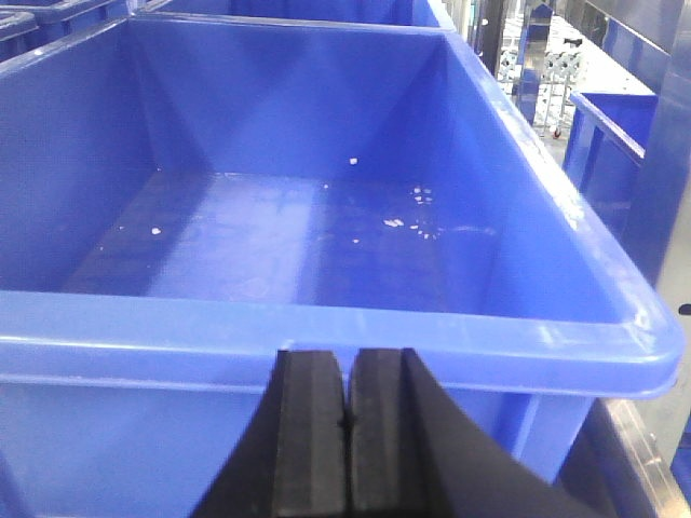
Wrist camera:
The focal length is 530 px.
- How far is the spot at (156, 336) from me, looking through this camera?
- approx. 13.9 cm
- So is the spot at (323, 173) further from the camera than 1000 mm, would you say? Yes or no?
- no
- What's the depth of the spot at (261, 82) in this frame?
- approx. 55.8 cm
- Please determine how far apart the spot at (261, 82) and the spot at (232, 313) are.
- approx. 45.2 cm
